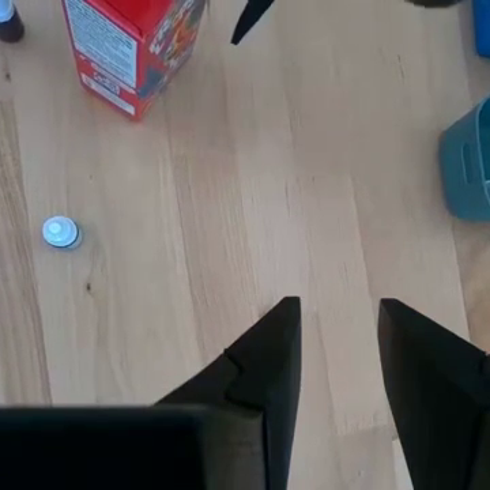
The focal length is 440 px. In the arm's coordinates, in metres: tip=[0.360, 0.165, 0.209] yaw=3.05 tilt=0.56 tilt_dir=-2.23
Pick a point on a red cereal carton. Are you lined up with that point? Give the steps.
Red cereal carton: at (134, 34)
Going straight down, the gripper lands at: (218, 299)
Error right in the image ≈ -0.058 m
Error up in the image ≈ 0.121 m
Image right, in the arm's axes = (cos(yaw), sin(yaw)) = (cos(3.05), sin(3.05)) = (-0.996, 0.091)
Image up, in the arm's axes = (-sin(yaw), cos(yaw)) = (-0.091, -0.996)
Move = error right × image right + error up × image up = -0.058 × (-0.996, 0.091) + 0.121 × (-0.091, -0.996) = (0.047, -0.126) m
Goal = tip + move = (0.360, 0.165) + (0.047, -0.126) = (0.407, 0.039) m
Length of the move = √(0.047² + (-0.126)²) = 0.134 m
Lined up (within 0.02 m)? 0.134 ≥ 0.02, so no
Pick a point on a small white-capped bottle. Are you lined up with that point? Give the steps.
Small white-capped bottle: at (61, 232)
Going straight down, the gripper lands at: (218, 299)
Error right in the image ≈ -0.096 m
Error up in the image ≈ 0.039 m
Image right, in the arm's axes = (cos(yaw), sin(yaw)) = (cos(3.05), sin(3.05)) = (-0.996, 0.091)
Image up, in the arm's axes = (-sin(yaw), cos(yaw)) = (-0.091, -0.996)
Move = error right × image right + error up × image up = -0.096 × (-0.996, 0.091) + 0.039 × (-0.091, -0.996) = (0.092, -0.048) m
Goal = tip + move = (0.360, 0.165) + (0.092, -0.048) = (0.452, 0.117) m
Length of the move = √(0.092² + (-0.048)²) = 0.104 m
Lined up (within 0.02 m)? 0.104 ≥ 0.02, so no
